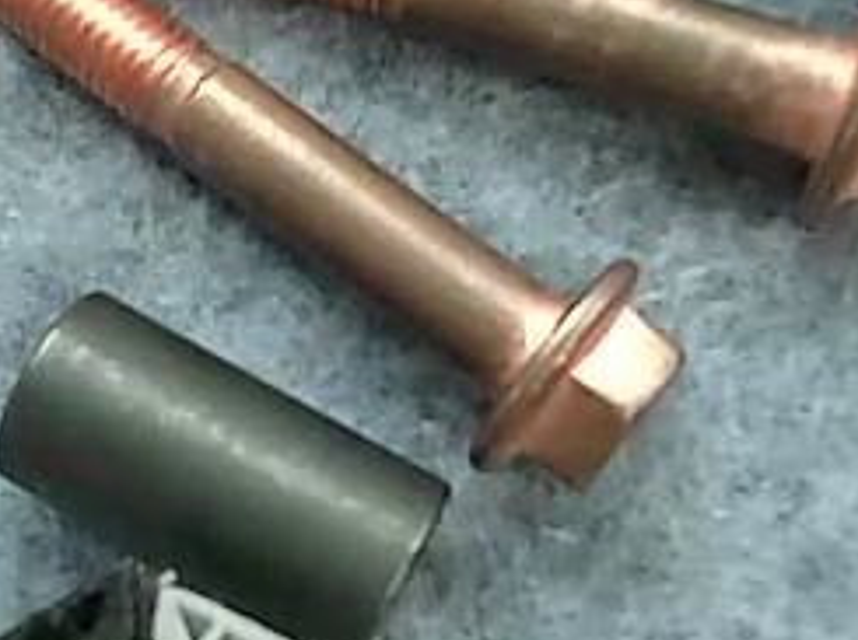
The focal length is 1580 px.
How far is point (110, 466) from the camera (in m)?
0.125
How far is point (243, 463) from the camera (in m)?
0.123
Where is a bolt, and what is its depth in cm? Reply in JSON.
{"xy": [288, 190], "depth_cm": 13.2}
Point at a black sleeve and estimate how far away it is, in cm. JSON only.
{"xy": [218, 484], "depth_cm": 12.3}
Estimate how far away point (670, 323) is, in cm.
13.6
